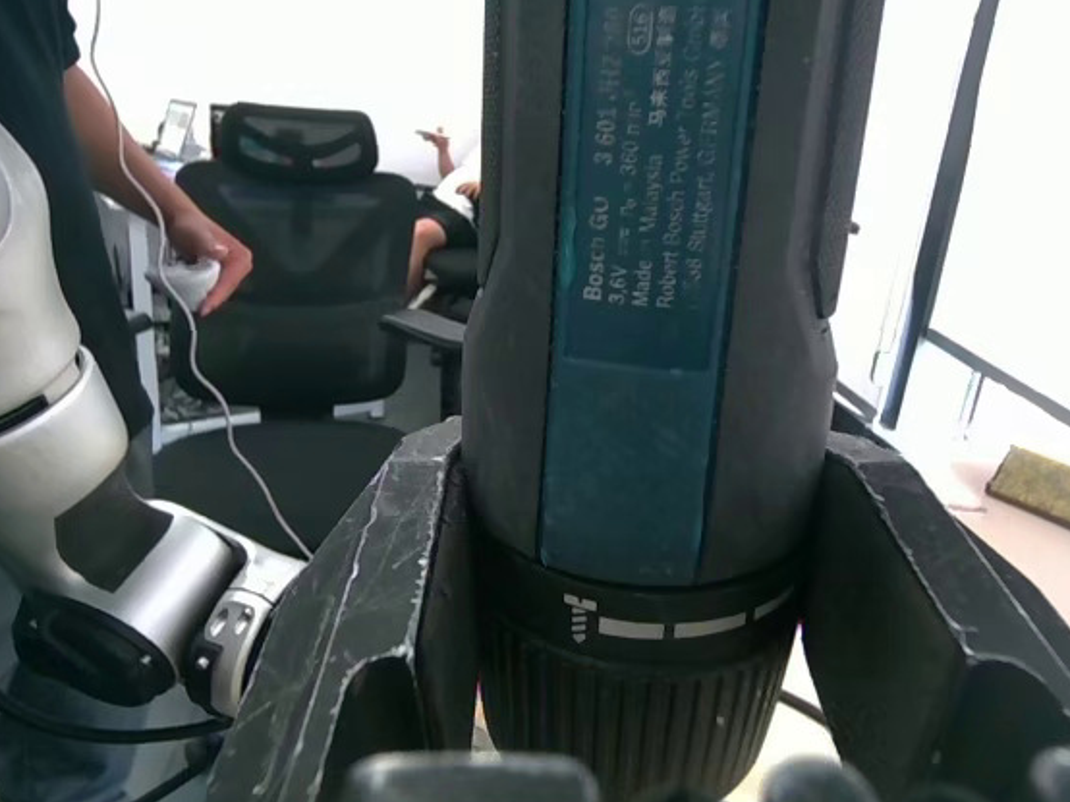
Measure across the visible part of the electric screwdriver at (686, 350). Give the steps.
Real span ~ 3.4 cm
Opposite edges: (467, 339), (834, 359)
Apparent span = sqrt((834 - 467)**2 + (359 - 339)**2) = 368 px
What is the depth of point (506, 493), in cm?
7.3
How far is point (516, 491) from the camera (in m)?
0.072
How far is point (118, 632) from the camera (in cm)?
28.5
